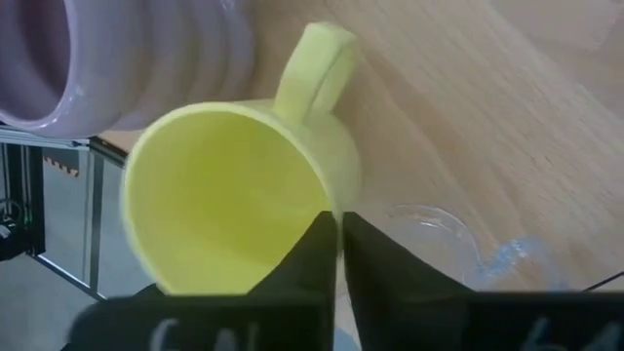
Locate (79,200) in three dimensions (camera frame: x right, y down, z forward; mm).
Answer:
(-1292, 137, 1770)

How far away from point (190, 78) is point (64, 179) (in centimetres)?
211.4

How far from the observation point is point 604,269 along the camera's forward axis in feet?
0.515

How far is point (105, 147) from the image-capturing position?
1.515 ft

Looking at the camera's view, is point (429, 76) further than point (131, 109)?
Yes

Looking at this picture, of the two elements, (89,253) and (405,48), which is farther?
(89,253)

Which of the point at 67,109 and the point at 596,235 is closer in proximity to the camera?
the point at 67,109

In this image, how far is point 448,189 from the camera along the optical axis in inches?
6.86

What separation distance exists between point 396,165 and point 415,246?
0.167ft

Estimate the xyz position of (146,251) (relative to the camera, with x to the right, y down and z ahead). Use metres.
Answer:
(-0.058, 0.027, 0.113)

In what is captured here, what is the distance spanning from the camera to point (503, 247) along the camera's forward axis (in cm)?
17.1

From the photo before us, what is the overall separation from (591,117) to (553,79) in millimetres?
24

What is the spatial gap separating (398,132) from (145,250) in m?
0.135

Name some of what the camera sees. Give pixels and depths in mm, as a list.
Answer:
- tumbler (444, 239): 182 mm
- purple mug (147, 49): 109 mm
- yellow-green mug (229, 196): 143 mm

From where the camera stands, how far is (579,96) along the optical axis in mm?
144

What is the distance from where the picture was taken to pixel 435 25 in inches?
6.19

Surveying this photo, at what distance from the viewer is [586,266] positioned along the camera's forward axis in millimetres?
160

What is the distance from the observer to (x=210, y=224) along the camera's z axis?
0.135 meters
